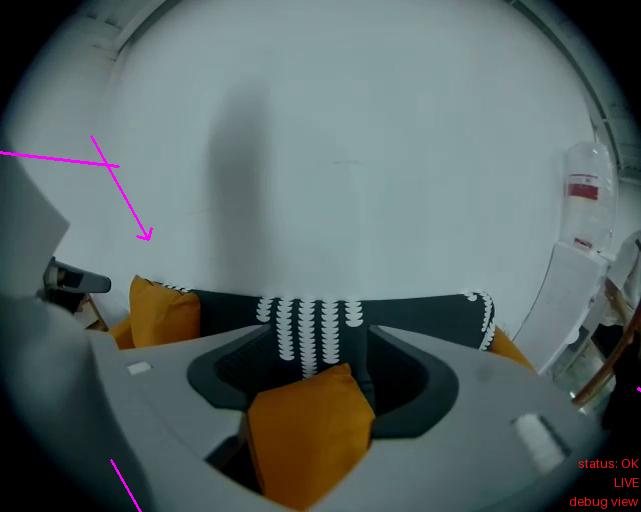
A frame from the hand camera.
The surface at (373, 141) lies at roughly 29 centimetres from the camera.
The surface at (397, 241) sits 36 centimetres from the camera.
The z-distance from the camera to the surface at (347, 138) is 30 centimetres.
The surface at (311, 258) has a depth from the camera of 41 centimetres.
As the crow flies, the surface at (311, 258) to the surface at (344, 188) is 20 centimetres.
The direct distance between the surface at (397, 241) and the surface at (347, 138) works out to 28 centimetres.
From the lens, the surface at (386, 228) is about 36 centimetres away.
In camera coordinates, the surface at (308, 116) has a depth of 29 centimetres.
